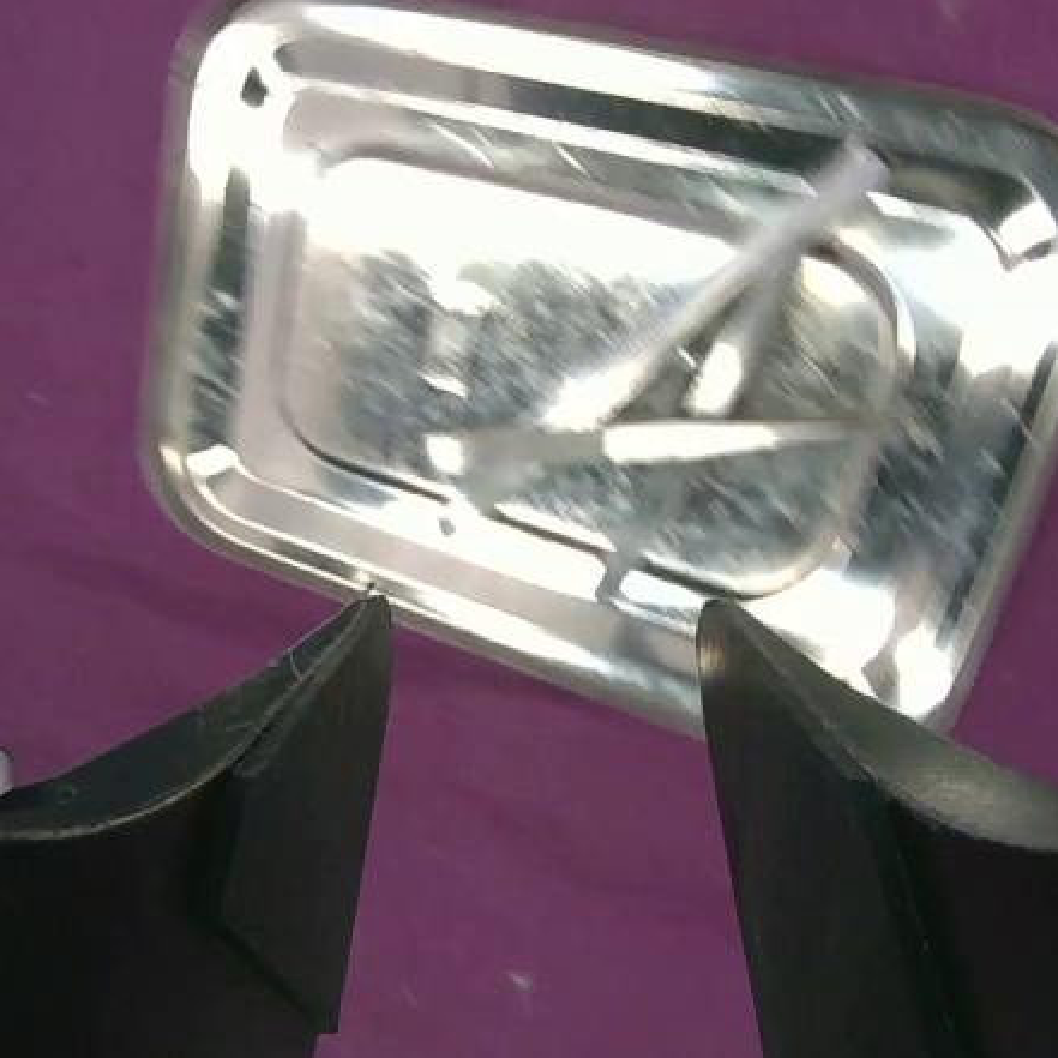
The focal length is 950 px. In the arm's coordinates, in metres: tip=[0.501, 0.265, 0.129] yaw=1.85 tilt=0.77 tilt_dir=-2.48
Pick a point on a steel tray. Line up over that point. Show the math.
Steel tray: at (433, 205)
Going straight down, the gripper lands at: (685, 511)
Offset right in the image ~ -0.070 m
Offset up in the image ~ 0.080 m
Image right, in the arm's axes = (cos(yaw), sin(yaw)) = (cos(1.85), sin(1.85)) = (-0.276, 0.961)
Image up, in the arm's axes = (-sin(yaw), cos(yaw)) = (-0.961, -0.276)
Move = offset right * image right + offset up * image up = -0.070 * (-0.276, 0.961) + 0.080 * (-0.961, -0.276) = (-0.058, -0.089) m
Goal = tip + move = (0.501, 0.265) + (-0.058, -0.089) = (0.443, 0.176) m
Distance to move = sqrt((-0.058)**2 + (-0.089)**2) = 0.106 m
Lined up to begin with (within 0.02 m)? 0.106 >= 0.02, so no
